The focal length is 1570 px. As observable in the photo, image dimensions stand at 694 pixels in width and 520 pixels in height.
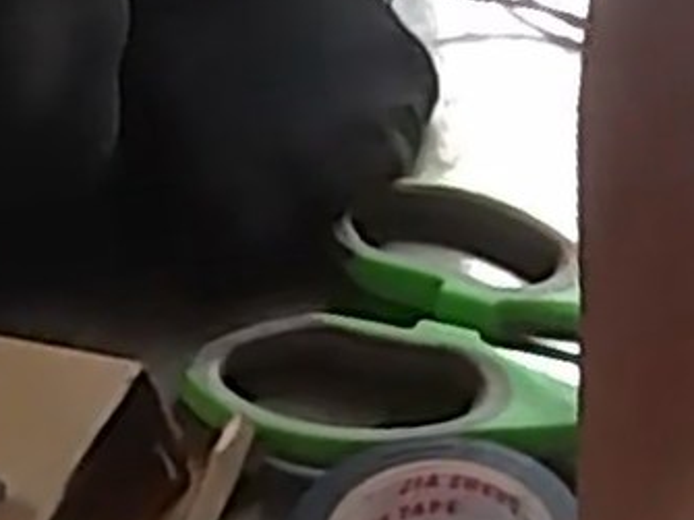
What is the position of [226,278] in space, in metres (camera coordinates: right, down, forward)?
(-0.029, 0.005, 0.396)

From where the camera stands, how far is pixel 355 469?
32.8 cm

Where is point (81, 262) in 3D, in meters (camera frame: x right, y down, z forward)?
(-0.064, 0.001, 0.394)

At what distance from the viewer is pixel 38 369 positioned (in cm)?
34.6

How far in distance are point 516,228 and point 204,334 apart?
83 millimetres

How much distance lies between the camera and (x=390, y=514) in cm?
33.0

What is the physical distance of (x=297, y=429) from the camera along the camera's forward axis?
13.74 inches

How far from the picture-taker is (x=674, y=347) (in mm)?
205

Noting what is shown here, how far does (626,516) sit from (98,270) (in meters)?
0.228

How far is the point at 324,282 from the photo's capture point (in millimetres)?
396

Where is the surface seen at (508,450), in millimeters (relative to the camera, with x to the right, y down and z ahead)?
(34, 40, 328)

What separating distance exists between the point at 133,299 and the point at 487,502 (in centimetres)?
10.8

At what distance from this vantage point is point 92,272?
15.43 inches

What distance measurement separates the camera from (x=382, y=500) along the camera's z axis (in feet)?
1.072

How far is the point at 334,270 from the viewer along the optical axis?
39.9 cm

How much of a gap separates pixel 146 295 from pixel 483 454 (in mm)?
103
